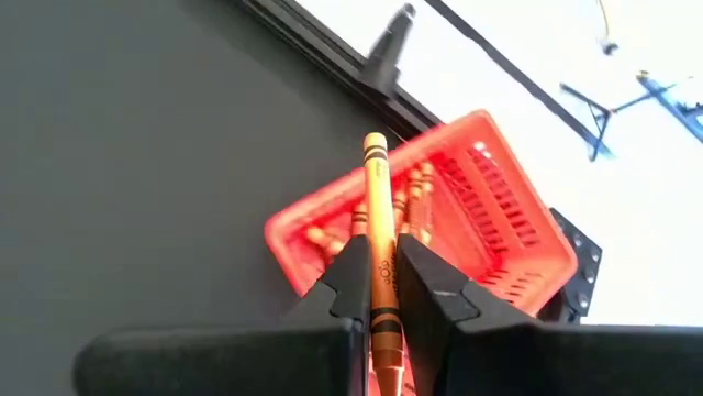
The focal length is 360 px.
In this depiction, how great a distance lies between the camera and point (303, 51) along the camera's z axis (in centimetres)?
24.9

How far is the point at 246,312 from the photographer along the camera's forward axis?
0.20 meters

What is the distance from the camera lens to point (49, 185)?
0.18 metres

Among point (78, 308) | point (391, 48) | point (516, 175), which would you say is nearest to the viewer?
point (78, 308)

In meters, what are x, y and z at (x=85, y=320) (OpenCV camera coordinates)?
(-0.129, 0.061, 0.172)

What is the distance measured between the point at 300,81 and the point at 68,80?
13.3 cm

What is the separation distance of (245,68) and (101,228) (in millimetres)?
128

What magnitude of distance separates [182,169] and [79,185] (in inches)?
1.98

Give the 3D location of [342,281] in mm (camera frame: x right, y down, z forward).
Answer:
(-2, 19, 81)

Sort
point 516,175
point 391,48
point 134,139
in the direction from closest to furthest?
point 134,139 → point 516,175 → point 391,48

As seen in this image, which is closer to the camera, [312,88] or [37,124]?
[37,124]

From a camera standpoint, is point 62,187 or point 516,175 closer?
point 62,187

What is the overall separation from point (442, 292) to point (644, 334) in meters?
0.04

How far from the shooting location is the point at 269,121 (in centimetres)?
23.2

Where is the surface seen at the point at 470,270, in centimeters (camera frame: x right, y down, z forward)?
(8.4, 5.2, 25.0)

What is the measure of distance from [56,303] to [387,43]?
0.801 feet

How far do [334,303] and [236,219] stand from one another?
0.15m

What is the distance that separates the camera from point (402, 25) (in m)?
0.25

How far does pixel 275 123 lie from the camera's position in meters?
0.23

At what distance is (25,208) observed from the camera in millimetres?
175

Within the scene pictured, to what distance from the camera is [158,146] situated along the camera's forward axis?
204 millimetres

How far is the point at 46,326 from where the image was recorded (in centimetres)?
16.7

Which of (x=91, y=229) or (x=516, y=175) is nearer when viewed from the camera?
(x=91, y=229)
